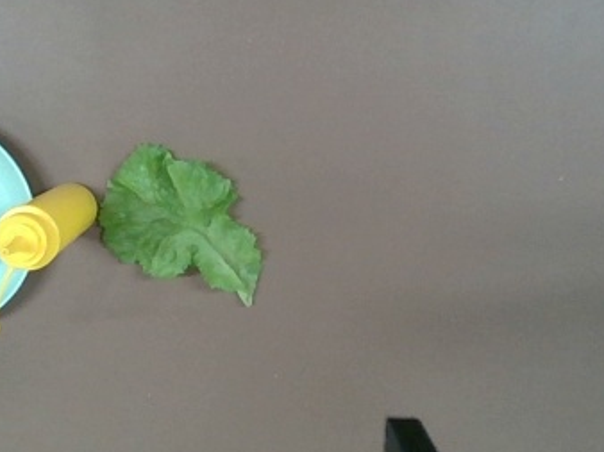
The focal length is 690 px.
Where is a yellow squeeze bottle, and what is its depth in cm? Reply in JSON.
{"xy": [33, 233], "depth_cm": 48.2}
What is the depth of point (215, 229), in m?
0.623
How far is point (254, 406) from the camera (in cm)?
65.5
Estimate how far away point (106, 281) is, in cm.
64.3
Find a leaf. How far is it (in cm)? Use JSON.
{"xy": [167, 222], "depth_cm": 62.4}
